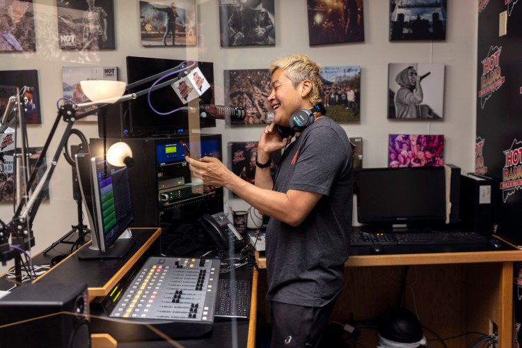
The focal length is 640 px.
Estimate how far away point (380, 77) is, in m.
2.966
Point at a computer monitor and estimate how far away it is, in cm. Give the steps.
Pixel: (107, 208)
Opposite edges: (101, 155), (111, 258)
Size in pixels = sqrt((111 - 101)**2 + (258 - 155)**2) = 103 px
Actual size ~ 32.0 cm
Depth = focal length * actual size / size in pixels = 640 * 32.0 / 103 = 198.8 cm
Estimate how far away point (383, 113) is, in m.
2.990
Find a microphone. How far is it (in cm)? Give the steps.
Pixel: (218, 112)
Opposite edges: (179, 108), (246, 114)
Size in pixels = sqrt((246 - 179)**2 + (114 - 108)**2) = 67 px
Actual size ~ 23.8 cm
Depth = focal length * actual size / size in pixels = 640 * 23.8 / 67 = 227.3 cm
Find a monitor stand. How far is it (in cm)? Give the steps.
Pixel: (111, 251)
Opposite edges: (78, 257), (135, 241)
Size in pixels = sqrt((135 - 78)**2 + (257 - 241)**2) = 59 px
Actual size ~ 18.4 cm
Depth = focal length * actual size / size in pixels = 640 * 18.4 / 59 = 199.6 cm
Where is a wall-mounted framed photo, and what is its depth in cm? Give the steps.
Pixel: (342, 92)
Opposite edges: (339, 66), (345, 121)
Size in pixels = sqrt((345 - 339)**2 + (121 - 66)**2) = 55 px
Actual size ~ 25.3 cm
Depth = focal length * actual size / size in pixels = 640 * 25.3 / 55 = 294.4 cm
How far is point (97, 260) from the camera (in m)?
1.943
